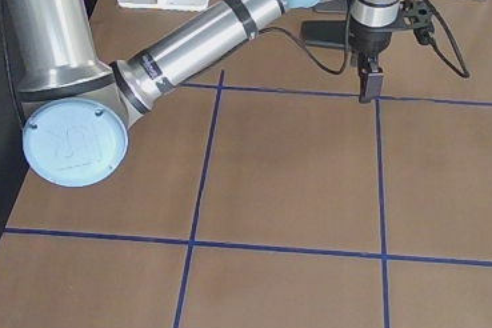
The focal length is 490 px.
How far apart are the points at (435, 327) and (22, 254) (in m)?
0.834
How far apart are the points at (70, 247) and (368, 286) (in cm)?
61.4
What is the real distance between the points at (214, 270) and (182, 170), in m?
0.243
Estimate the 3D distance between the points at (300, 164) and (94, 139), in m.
0.601
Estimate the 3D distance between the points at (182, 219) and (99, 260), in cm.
18.1
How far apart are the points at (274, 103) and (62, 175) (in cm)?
67.7
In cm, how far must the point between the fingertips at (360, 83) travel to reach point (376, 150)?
27.4
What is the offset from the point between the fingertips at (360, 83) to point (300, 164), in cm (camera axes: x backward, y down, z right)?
-19.5, 17.7, -10.7
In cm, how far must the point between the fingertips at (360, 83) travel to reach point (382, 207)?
30.3
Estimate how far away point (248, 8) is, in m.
0.775
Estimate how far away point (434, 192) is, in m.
1.089
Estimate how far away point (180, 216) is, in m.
1.056
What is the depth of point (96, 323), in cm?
93.3
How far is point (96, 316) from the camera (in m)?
0.941
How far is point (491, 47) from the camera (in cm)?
133.2
